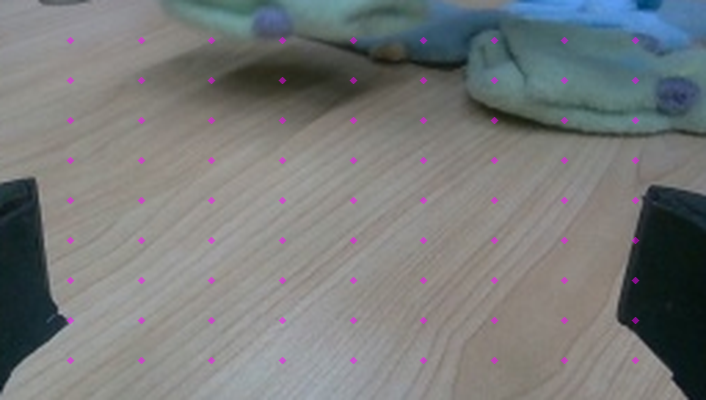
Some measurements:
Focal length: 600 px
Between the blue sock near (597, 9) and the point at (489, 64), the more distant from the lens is the blue sock near (597, 9).
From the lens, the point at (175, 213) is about 8.3 inches away.
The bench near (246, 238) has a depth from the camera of 7.9 inches.
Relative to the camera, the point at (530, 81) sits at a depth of 9.8 inches.
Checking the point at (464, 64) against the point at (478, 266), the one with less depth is the point at (478, 266).
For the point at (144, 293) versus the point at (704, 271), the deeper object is the point at (144, 293).
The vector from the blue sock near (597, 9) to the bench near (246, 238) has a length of 10.2 inches.
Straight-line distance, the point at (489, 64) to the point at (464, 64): 1.8 inches.
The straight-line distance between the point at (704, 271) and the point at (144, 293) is 5.7 inches.
